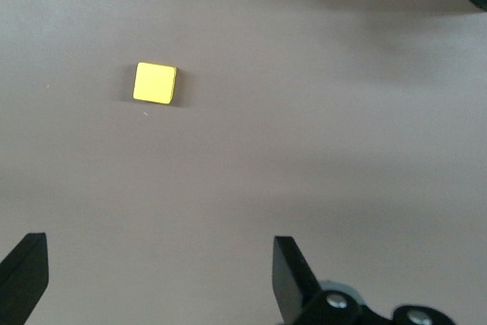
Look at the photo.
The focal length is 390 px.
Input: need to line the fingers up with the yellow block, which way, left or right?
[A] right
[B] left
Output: B
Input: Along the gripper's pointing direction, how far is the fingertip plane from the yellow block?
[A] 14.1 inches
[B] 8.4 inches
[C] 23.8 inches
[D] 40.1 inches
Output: A
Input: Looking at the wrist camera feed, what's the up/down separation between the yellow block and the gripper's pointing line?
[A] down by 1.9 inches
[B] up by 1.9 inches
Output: B
